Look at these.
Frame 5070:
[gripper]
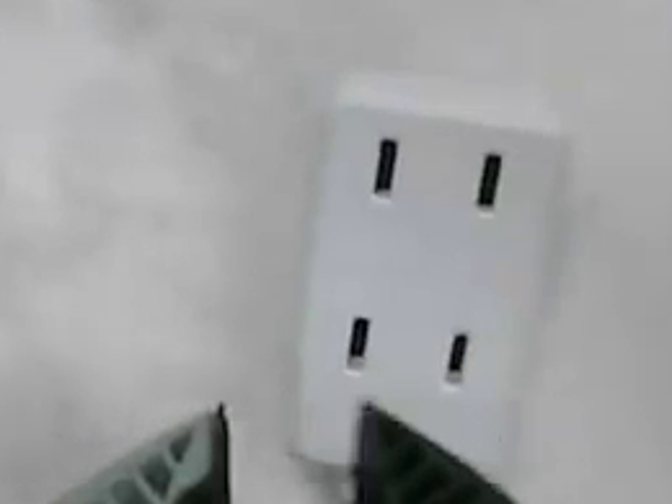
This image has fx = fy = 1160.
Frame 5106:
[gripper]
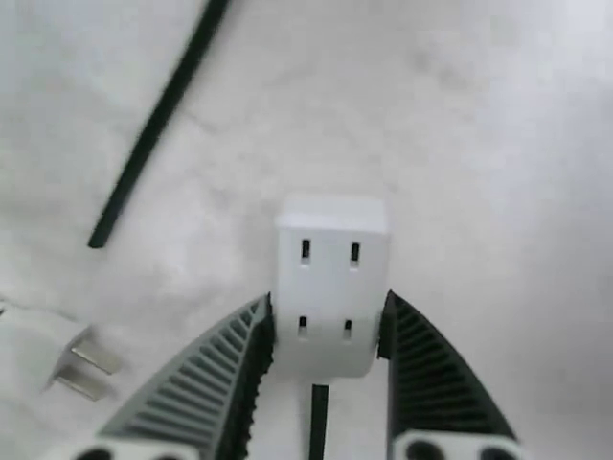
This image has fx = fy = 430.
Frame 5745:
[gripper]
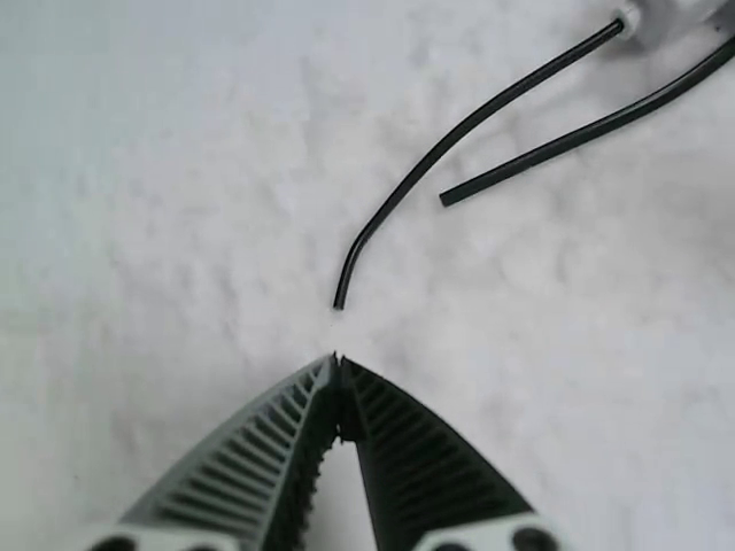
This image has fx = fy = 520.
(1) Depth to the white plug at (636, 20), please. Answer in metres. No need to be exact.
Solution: 0.16
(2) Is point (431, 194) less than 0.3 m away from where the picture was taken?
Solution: Yes
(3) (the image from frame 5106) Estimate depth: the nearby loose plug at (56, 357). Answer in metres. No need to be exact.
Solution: 0.15
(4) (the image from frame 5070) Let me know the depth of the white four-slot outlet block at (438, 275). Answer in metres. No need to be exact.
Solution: 0.16
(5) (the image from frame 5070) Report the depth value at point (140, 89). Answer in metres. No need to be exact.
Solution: 0.15
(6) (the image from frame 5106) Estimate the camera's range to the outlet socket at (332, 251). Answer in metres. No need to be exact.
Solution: 0.11
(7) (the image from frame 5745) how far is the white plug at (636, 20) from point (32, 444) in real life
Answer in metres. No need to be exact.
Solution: 0.24
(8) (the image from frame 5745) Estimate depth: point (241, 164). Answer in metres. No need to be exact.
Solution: 0.19
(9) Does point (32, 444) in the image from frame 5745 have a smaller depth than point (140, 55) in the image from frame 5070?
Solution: No
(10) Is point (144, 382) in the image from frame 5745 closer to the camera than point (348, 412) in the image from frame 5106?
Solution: No
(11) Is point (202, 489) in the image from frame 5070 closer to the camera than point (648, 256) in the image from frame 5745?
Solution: Yes
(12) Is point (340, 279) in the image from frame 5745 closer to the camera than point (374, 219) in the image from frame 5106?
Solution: No
